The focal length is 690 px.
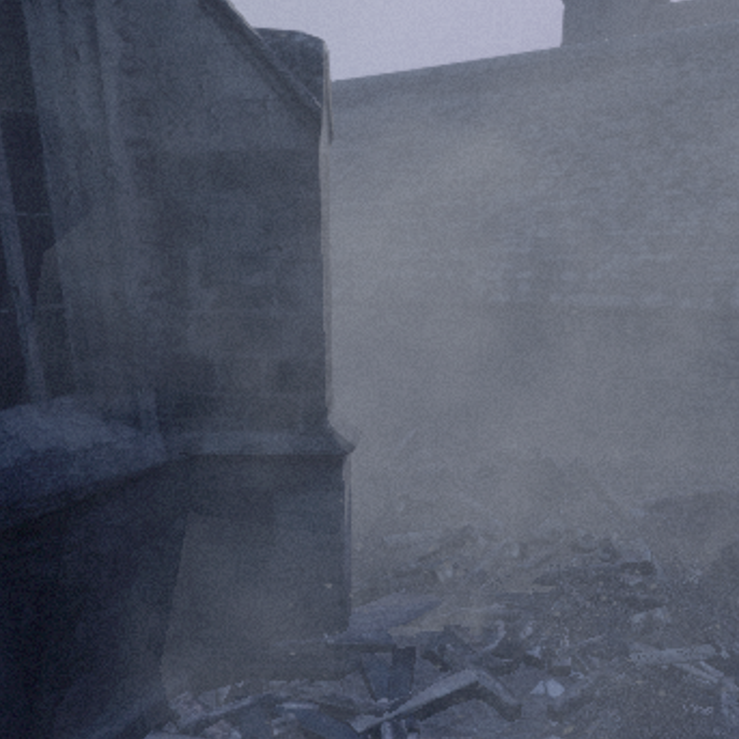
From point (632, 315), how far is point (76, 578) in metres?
11.3

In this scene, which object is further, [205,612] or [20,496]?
[205,612]

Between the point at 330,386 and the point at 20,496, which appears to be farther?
the point at 330,386

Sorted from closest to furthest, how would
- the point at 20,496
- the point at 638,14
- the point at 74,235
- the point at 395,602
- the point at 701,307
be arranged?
1. the point at 20,496
2. the point at 74,235
3. the point at 395,602
4. the point at 701,307
5. the point at 638,14

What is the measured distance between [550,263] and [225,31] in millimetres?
10582

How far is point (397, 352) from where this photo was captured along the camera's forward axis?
1628cm

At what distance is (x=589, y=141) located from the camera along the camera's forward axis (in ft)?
55.8

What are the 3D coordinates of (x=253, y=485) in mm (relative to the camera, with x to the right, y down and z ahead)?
(-994, 1025, 5842)

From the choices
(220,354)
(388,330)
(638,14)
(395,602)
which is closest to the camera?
(220,354)

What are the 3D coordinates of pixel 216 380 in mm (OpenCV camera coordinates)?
(-1273, 130, 5842)

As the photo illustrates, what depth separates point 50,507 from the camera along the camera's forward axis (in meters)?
4.52

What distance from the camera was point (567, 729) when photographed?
529cm

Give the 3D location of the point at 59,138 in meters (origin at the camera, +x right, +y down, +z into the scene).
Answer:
(-2.13, -1.53, 5.12)

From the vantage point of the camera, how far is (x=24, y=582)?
14.3 feet

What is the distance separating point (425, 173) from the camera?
18.8m

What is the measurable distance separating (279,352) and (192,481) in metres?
1.34

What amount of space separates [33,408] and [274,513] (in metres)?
2.03

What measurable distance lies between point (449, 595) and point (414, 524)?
2.01m

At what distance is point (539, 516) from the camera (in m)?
9.56

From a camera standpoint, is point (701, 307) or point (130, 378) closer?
point (130, 378)

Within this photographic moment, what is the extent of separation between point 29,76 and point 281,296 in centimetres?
217

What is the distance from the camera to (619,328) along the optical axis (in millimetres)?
13584

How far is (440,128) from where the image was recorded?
2002cm
